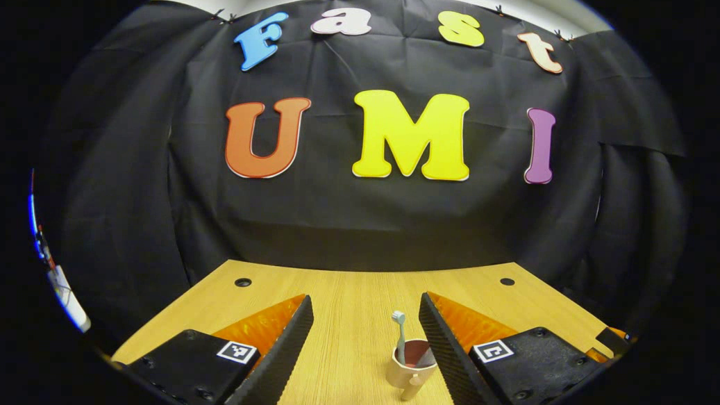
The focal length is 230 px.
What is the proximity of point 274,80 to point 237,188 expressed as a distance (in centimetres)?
41.7

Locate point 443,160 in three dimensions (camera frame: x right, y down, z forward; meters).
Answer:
(0.238, -0.137, 0.596)

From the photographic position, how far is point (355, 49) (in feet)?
1.796

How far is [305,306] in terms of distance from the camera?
125mm

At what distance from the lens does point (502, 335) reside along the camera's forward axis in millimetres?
72

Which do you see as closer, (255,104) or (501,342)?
(501,342)

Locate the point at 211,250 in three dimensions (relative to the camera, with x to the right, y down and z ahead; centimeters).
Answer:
(-53.3, 18.9, 64.8)

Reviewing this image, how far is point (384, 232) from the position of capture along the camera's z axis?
0.637 meters

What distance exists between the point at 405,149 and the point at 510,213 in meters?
0.424

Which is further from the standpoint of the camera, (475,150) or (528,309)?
(475,150)

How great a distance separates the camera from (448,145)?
58.8 centimetres

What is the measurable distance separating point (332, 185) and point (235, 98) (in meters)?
0.495

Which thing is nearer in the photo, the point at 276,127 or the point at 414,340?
the point at 414,340

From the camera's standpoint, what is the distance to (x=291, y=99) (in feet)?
1.939

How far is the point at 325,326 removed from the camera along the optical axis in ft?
1.245

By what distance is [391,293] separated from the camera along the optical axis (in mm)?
537

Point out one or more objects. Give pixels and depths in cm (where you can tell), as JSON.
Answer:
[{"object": "toothbrush", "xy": [400, 337]}, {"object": "cream cup", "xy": [408, 372], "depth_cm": 20.8}, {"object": "table", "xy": [344, 340], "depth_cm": 33.9}]

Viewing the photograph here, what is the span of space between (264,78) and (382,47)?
1.321ft
